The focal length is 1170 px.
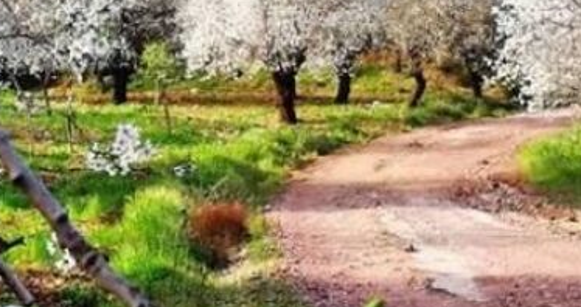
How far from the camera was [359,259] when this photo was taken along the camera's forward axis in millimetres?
9065

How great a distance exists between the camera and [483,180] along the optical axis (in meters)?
13.4

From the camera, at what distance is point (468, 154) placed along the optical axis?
16.0 m

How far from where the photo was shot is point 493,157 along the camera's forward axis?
50.8 feet

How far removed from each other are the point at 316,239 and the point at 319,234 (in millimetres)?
224

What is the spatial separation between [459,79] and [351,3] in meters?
6.32

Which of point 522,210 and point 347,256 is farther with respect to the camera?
point 522,210

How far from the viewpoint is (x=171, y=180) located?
37.7ft

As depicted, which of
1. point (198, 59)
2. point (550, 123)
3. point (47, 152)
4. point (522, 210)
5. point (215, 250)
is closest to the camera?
point (215, 250)

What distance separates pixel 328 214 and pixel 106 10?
428 cm

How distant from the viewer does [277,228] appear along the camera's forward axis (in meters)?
10.2

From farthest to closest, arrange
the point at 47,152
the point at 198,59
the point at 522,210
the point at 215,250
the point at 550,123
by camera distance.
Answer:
the point at 198,59 > the point at 550,123 > the point at 47,152 > the point at 522,210 > the point at 215,250

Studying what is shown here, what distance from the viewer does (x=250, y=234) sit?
9903 millimetres

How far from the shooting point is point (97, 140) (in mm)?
15330

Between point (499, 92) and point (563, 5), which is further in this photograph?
point (499, 92)

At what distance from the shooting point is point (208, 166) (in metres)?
13.2

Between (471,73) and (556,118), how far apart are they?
725 centimetres

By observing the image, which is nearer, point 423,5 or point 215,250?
point 215,250

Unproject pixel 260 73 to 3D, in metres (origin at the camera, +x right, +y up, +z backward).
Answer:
(-0.77, 2.03, -29.66)

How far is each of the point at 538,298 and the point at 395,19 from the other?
741 inches

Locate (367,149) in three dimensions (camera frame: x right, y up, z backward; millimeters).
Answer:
(1087, 60, -16774)

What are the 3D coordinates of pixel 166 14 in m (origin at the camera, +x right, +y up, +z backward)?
(-3.00, 3.38, -28.27)

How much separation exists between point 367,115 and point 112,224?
1226 cm
